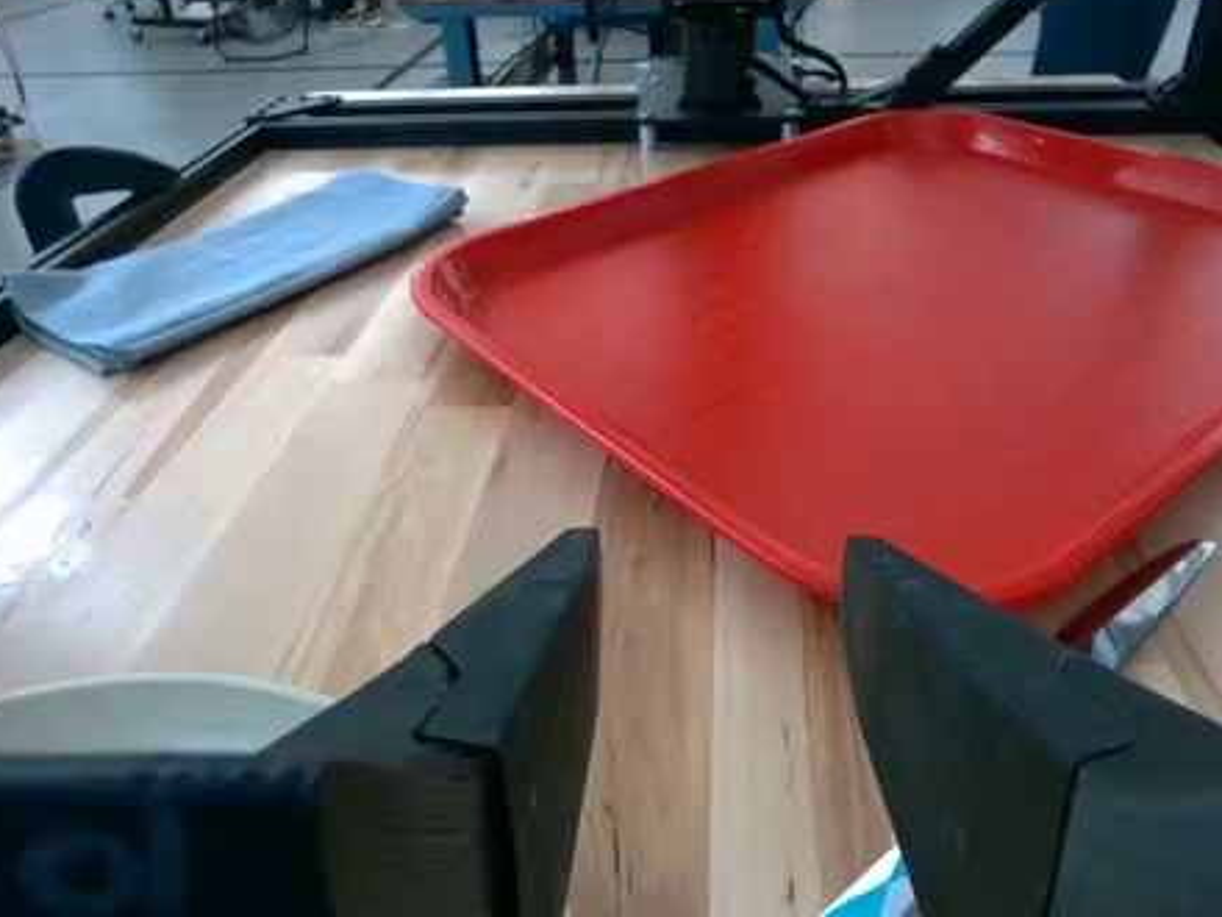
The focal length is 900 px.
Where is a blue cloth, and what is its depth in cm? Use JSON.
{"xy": [120, 309], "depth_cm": 47.4}
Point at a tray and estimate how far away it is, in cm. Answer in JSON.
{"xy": [928, 329], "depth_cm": 44.5}
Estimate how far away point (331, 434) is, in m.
0.391
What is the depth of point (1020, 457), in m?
0.356
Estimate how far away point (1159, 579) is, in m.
0.292
